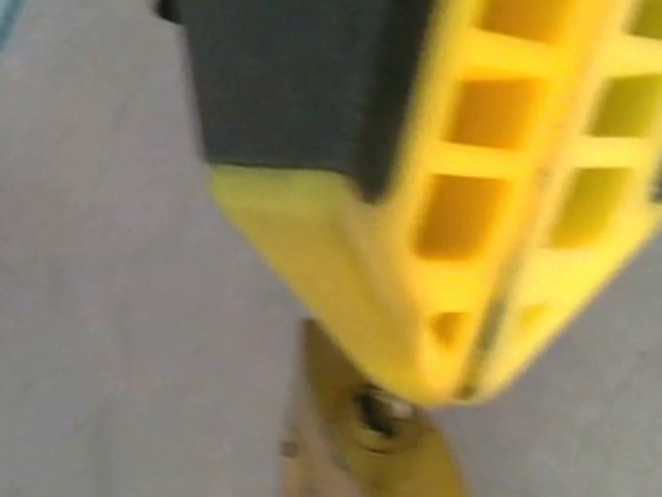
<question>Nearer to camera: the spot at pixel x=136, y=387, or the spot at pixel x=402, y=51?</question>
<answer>The spot at pixel x=402, y=51 is nearer the lens.</answer>
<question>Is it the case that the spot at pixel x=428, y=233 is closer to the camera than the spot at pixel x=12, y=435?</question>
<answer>Yep</answer>
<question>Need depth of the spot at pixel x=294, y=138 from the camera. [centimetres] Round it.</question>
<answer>About 8 cm from the camera.</answer>
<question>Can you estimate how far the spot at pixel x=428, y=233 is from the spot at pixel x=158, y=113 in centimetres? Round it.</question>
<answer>Best guess: 39 cm.</answer>
